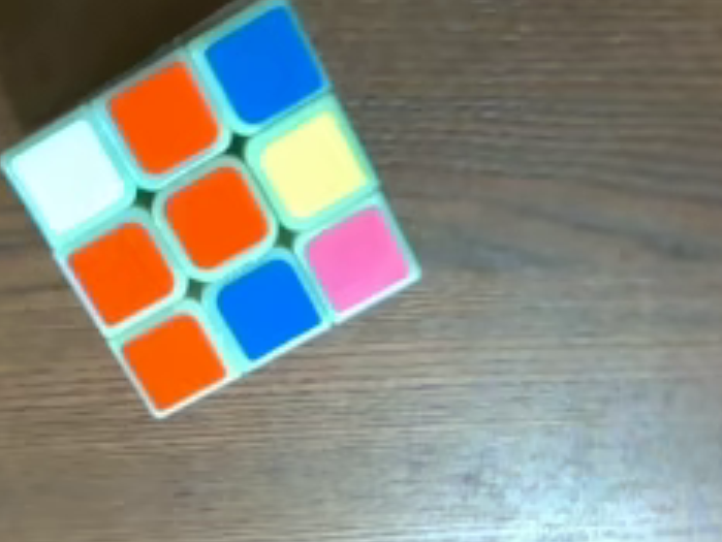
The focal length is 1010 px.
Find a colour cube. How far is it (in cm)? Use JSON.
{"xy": [199, 190], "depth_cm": 17.5}
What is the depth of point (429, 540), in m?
0.263
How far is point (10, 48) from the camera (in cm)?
22.0
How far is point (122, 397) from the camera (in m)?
0.245
